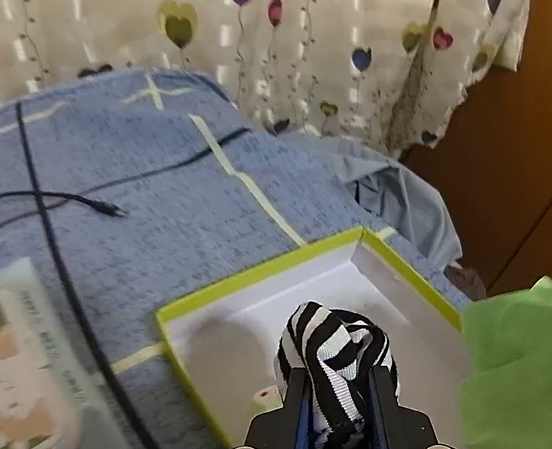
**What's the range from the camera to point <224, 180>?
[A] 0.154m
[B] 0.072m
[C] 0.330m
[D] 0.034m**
C

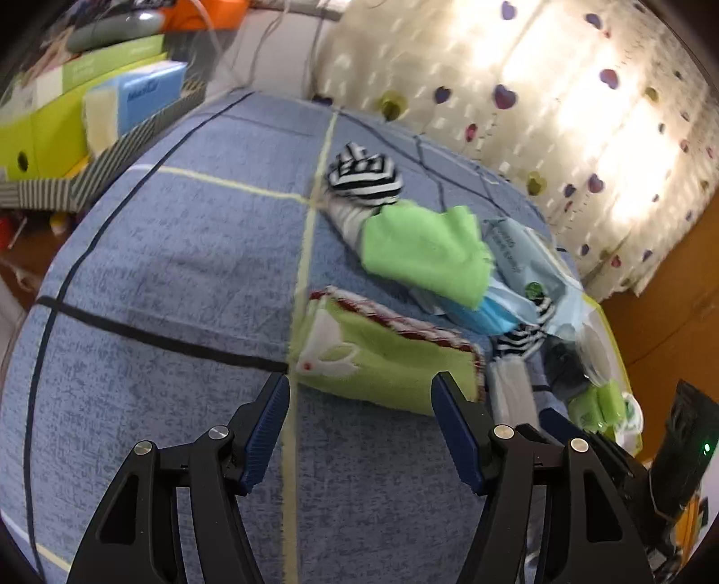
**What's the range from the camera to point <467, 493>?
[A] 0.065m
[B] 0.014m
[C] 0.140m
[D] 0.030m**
C

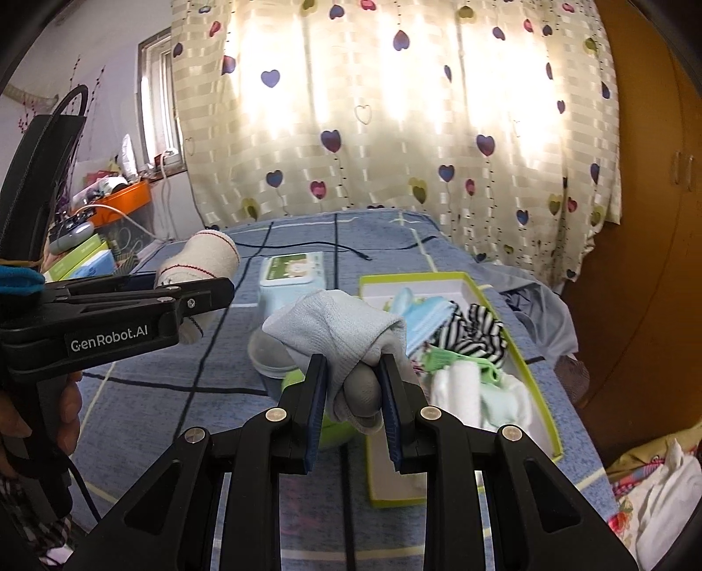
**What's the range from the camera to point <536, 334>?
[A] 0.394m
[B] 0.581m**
B

